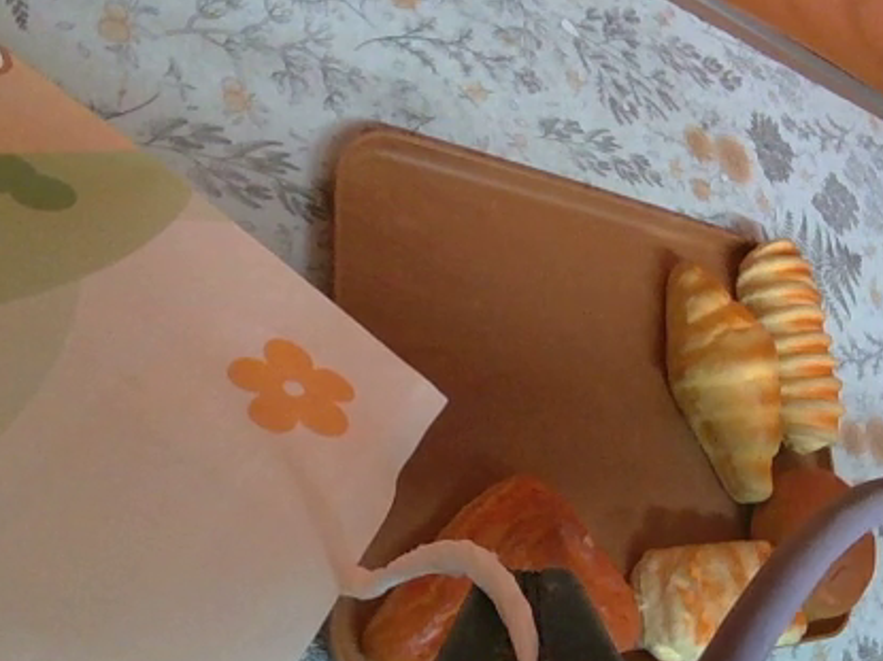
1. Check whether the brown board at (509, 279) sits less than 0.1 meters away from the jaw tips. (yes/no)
no
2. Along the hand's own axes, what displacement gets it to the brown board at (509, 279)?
0.004 meters left / 0.110 meters down / 0.347 meters forward
